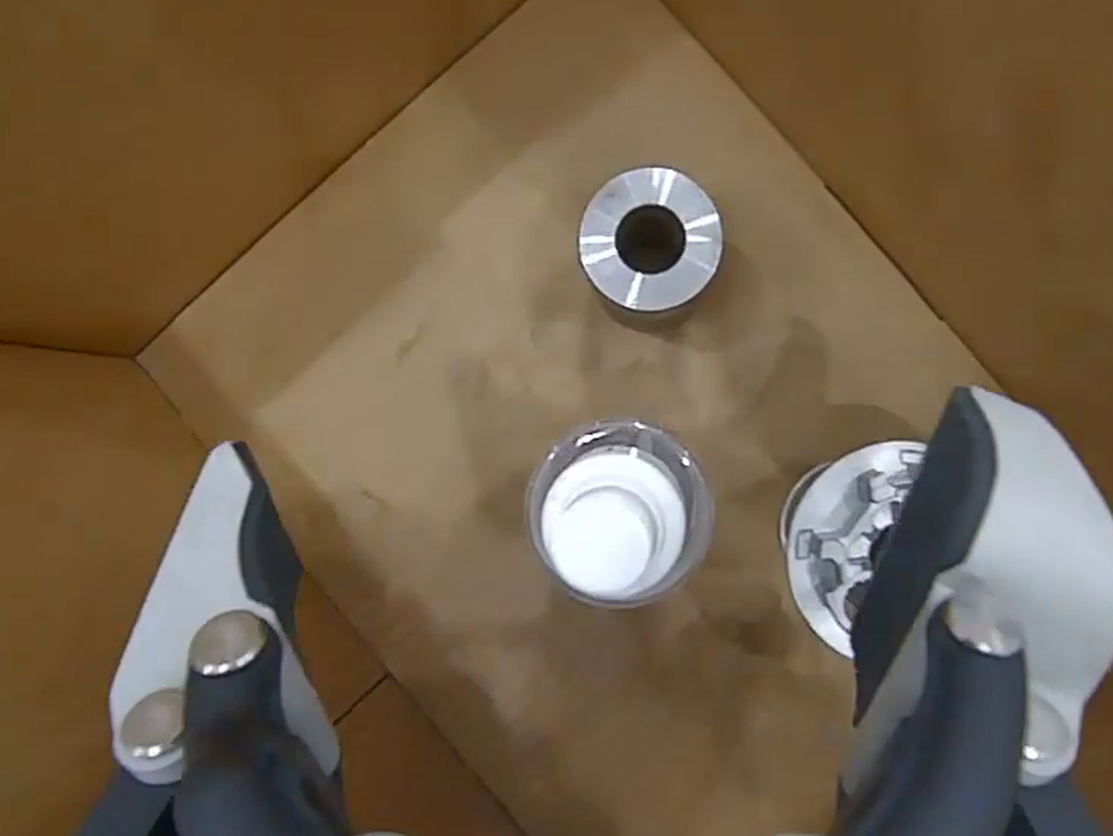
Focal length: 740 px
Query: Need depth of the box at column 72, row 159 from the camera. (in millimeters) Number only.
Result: 171
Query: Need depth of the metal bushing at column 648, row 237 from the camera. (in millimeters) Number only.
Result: 214
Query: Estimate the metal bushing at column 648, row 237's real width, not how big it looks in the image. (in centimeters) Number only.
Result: 4.0
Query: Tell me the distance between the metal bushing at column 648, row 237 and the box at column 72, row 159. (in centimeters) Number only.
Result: 14.6
